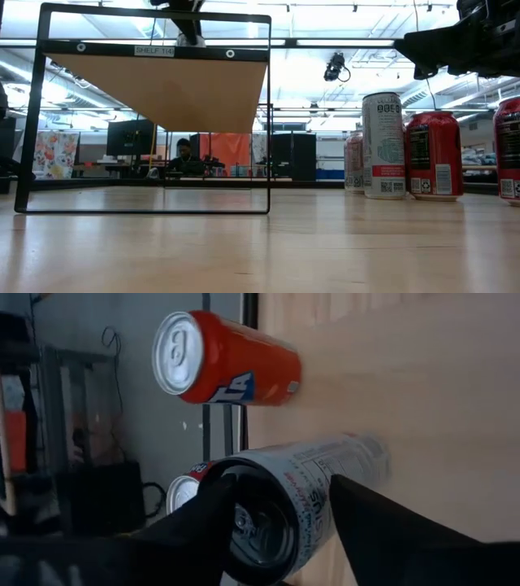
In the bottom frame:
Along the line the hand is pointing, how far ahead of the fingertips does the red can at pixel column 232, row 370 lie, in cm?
8.7
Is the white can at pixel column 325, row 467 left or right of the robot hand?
right
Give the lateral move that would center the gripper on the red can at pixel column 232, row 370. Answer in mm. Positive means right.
-31
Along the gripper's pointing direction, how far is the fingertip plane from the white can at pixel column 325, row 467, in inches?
1.0
